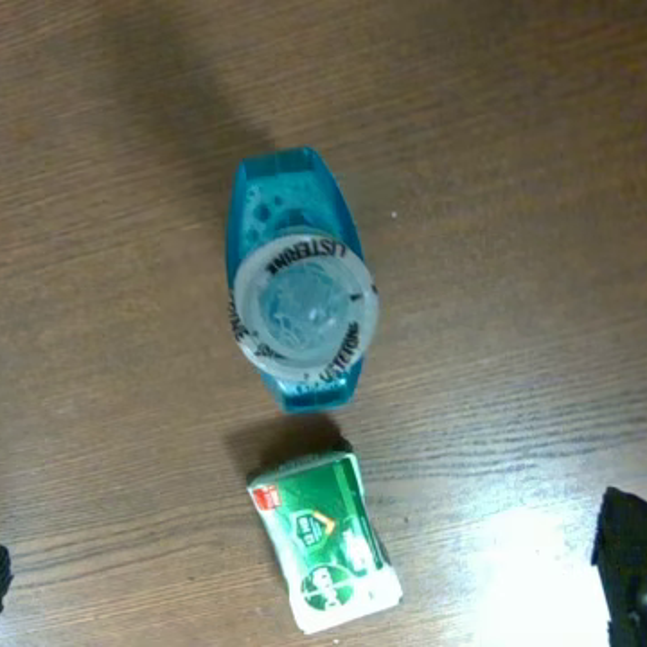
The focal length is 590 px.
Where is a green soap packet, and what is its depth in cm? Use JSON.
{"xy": [340, 576], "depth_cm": 28.7}
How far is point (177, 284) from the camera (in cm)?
29.6
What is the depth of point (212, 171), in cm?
28.6
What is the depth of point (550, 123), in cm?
27.7
